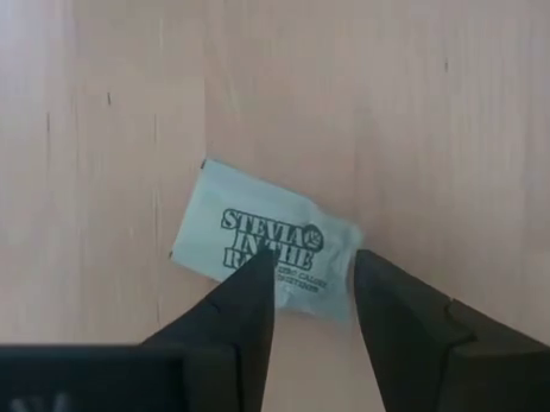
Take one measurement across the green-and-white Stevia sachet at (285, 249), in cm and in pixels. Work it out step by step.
Real span ≈ 5.4 cm
Edges: (186, 210), (346, 274)
Apparent span = √((346 − 186)² + (274 − 210)²) = 172 px
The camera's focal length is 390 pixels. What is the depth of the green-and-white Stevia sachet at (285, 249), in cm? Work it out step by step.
Distance = focal length × real span ÷ apparent span = 390 × 5.4 ÷ 172 = 12.2 cm
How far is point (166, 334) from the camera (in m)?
0.06
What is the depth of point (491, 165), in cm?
10.6
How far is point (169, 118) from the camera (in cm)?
12.4
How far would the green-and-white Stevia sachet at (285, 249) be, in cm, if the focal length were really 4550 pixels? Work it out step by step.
Distance = focal length × real span ÷ apparent span = 4550 × 5.4 ÷ 172 = 142.8 cm
